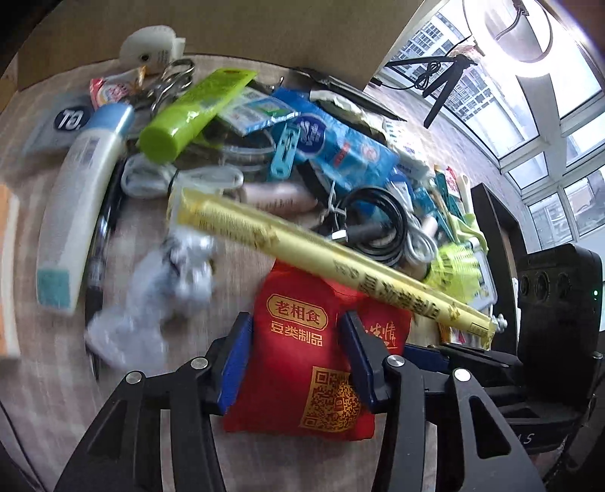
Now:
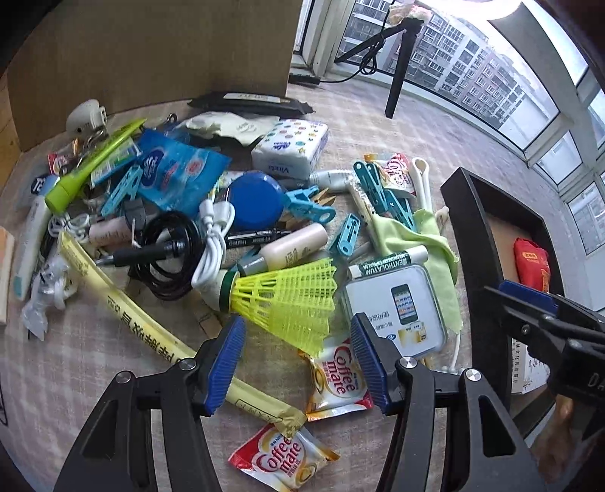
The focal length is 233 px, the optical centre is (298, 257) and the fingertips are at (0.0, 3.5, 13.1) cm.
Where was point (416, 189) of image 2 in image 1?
[462, 197]
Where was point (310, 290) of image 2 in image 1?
[469, 264]
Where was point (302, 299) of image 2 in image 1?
[468, 271]
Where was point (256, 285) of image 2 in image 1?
[440, 261]
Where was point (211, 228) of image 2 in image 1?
[410, 214]
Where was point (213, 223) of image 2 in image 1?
[407, 211]
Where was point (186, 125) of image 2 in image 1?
[333, 101]
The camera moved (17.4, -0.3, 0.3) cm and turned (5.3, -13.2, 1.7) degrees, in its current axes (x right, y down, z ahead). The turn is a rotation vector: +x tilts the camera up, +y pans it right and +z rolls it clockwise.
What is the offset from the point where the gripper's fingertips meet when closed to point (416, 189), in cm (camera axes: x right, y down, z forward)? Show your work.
In image 1: (462, 197)
Lens distortion: too large to triangulate
Depth by eye ≈ 21.4 cm
Right of the camera ≈ 12.3 cm
Down from the camera ≈ -7.0 cm
From the fingertips = (right, down, depth) - fingertips = (12.3, -7.0, 21.4) - (0.0, 3.5, 13.1) = (12.3, -10.5, 8.3) cm
Would closing now pinch that exact spot? no
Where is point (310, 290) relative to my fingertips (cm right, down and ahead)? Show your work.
In image 1: (469, 264)
Lens distortion: too large to triangulate
Depth by eye ≈ 12.2 cm
Right of the camera = (x - centre x) · depth / focal length = (310 - 298) · 12.2 / 233 = 0.6 cm
Down from the camera = (y - centre y) · depth / focal length = (290 - 257) · 12.2 / 233 = 1.7 cm
From the fingertips = (right, down, depth) - fingertips = (0.6, 1.7, 12.2) - (0.0, 3.5, 13.1) = (0.6, -1.8, -0.9) cm
Would closing now pinch that exact spot? no
